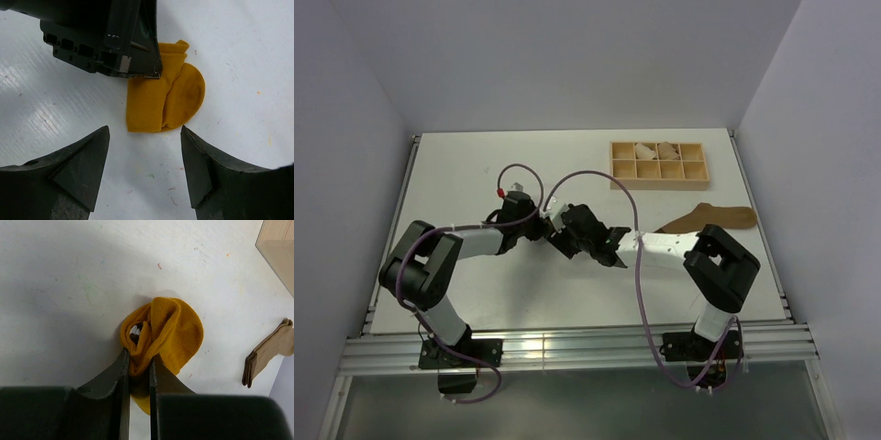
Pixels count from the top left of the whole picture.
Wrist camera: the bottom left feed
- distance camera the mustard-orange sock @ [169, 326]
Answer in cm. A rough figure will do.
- roughly 14 centimetres
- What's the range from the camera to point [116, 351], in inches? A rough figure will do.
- roughly 6 inches
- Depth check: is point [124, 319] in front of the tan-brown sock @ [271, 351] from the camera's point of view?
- yep
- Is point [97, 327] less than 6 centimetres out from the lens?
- nope
